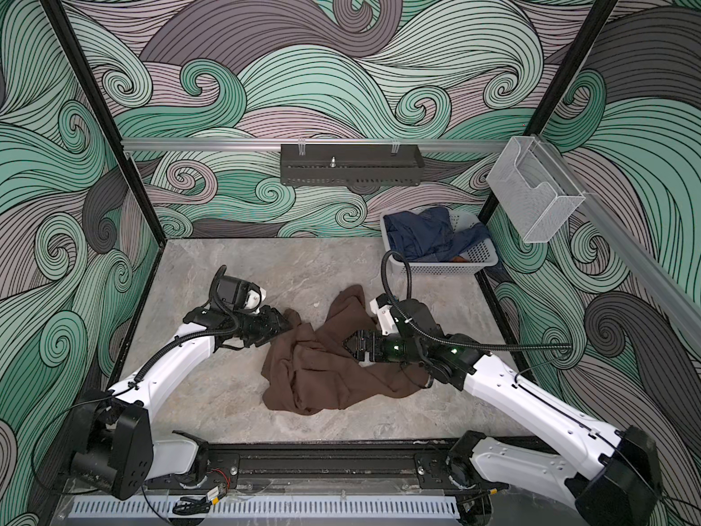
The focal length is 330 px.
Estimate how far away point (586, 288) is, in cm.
79.2
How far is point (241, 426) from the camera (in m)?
0.817
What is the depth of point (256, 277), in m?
1.135
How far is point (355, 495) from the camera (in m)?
0.718
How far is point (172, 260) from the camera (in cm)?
118.4
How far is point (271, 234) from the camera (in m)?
1.269
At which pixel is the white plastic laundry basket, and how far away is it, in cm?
(422, 240), 113.8 cm
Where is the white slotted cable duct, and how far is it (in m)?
(212, 506), 0.706 m
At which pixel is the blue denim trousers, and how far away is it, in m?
(428, 235), 1.149 m
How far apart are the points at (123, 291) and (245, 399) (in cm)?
52.6
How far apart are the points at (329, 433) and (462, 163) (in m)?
0.909
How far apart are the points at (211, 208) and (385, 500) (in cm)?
99.3
